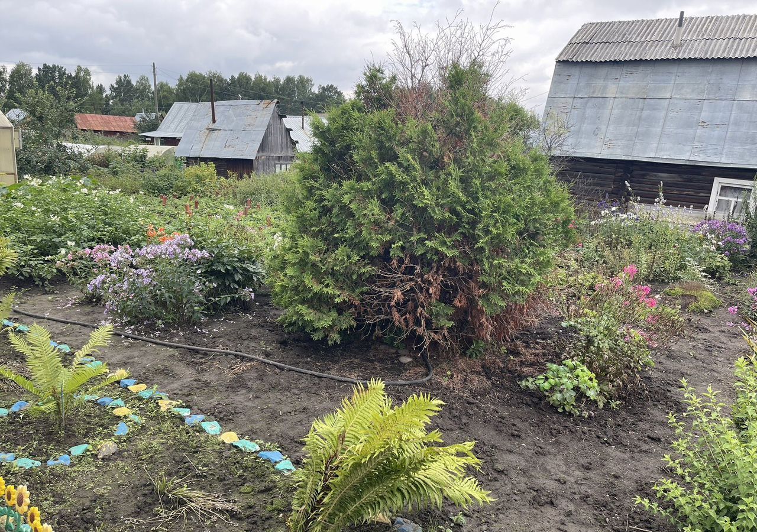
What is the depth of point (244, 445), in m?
2.844
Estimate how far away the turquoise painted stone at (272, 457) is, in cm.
276.6
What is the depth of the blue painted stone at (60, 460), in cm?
260.9
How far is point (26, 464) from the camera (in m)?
2.566
